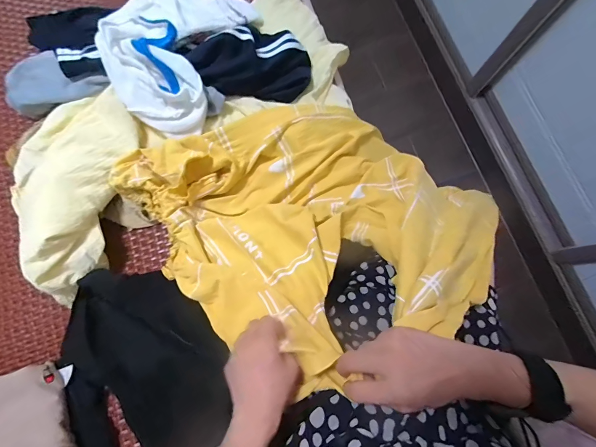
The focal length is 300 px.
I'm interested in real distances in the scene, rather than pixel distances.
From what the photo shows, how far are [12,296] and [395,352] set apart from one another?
655mm

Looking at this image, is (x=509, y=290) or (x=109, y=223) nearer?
(x=109, y=223)

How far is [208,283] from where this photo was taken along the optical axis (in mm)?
456

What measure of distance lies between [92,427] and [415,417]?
0.493 meters

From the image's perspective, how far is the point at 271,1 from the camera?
661 mm

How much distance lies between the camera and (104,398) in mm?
490

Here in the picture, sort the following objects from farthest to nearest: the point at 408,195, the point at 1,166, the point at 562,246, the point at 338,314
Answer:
the point at 562,246
the point at 1,166
the point at 408,195
the point at 338,314

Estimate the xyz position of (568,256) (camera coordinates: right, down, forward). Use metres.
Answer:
(0.790, 0.095, 0.881)

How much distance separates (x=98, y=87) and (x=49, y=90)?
8.5 centimetres

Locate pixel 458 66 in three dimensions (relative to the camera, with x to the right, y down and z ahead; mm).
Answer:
(574, -561, 1076)

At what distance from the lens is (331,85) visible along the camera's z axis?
60.7cm

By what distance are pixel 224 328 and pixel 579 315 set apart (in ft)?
3.576

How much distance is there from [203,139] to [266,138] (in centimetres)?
11.0

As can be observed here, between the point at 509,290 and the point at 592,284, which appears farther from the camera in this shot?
the point at 509,290

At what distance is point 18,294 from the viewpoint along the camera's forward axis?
54.0cm

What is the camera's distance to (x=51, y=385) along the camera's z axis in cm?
46.0

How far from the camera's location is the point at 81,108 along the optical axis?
0.535 meters

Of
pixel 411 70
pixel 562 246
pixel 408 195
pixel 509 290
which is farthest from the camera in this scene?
pixel 411 70

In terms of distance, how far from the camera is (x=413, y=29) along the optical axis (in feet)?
4.096

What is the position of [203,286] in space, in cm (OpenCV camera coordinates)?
(-14.4, 9.6, 45.8)

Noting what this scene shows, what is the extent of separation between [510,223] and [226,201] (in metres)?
1.003

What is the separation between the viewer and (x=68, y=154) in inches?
19.64
